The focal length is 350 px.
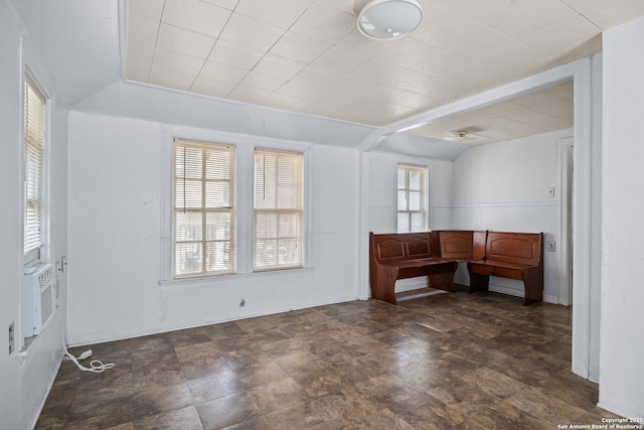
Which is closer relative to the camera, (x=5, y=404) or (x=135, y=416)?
(x=5, y=404)

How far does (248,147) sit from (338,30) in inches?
97.9

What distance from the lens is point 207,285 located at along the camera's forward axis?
4379 millimetres

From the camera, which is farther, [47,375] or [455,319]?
[455,319]

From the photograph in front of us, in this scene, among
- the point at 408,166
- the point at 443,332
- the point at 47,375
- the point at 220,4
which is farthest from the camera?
the point at 408,166

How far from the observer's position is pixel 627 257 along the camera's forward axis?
239 centimetres

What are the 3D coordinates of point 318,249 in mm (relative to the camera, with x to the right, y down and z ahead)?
(-54, 524, 5320)

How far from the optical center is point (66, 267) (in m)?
3.57

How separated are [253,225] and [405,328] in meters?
2.37

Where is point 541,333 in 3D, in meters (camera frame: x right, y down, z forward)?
(2.54, 1.37, 4.01)

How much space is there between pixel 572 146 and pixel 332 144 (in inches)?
143

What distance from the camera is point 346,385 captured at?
112 inches

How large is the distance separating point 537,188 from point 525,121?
1.39 m

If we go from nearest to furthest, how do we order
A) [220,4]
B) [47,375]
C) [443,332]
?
1. [220,4]
2. [47,375]
3. [443,332]

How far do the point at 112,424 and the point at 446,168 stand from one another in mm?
6468

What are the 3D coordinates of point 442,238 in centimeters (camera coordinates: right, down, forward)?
(224, 43, 646)

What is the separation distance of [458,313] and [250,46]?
421cm

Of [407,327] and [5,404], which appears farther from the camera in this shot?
[407,327]

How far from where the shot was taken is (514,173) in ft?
19.8

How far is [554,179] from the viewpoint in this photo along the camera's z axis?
18.0 ft

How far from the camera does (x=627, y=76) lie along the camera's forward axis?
7.88 ft

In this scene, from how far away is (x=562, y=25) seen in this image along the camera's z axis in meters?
2.40

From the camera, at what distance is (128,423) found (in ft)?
7.66
